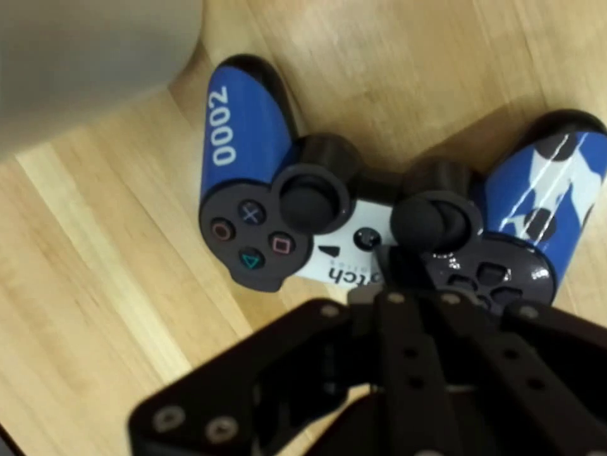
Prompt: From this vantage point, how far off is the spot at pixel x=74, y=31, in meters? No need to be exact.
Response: 0.12 m or so.

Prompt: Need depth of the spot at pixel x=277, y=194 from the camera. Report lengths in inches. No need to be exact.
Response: The spot at pixel x=277, y=194 sits about 7 in away.

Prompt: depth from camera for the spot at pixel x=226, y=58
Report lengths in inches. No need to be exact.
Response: I'd say 7 in.

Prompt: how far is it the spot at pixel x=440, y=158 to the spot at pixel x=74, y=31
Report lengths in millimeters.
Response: ~128 mm

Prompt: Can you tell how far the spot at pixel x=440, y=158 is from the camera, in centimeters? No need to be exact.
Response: 18 cm from the camera.

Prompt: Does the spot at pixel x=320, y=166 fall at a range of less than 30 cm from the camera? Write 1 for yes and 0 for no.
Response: 1

